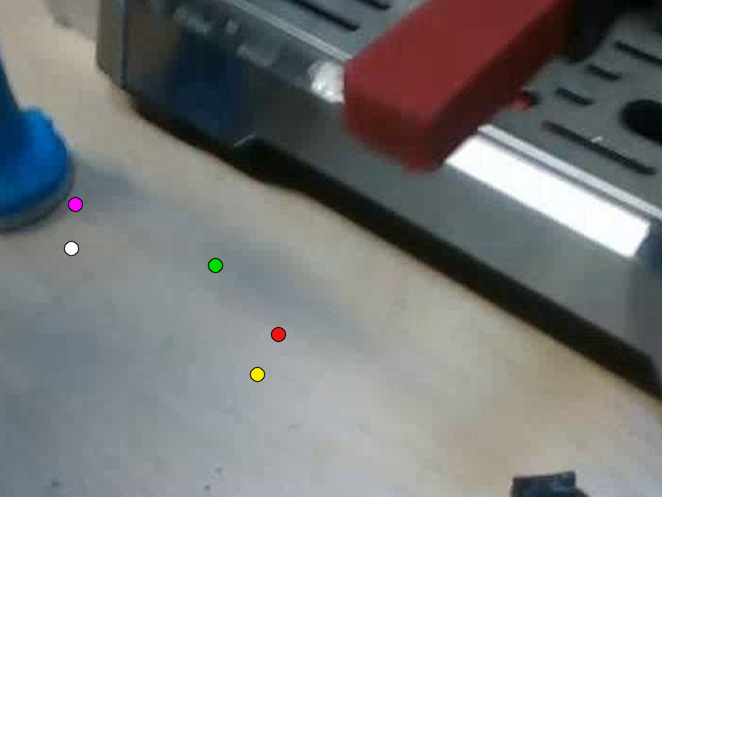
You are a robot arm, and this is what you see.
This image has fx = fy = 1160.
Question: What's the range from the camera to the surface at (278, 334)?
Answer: 36.5 centimetres

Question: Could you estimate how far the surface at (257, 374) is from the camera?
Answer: 35.4 centimetres

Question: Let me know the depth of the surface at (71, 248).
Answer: 39.5 centimetres

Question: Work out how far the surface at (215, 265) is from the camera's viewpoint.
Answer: 38.8 centimetres

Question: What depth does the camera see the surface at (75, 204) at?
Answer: 41.1 centimetres

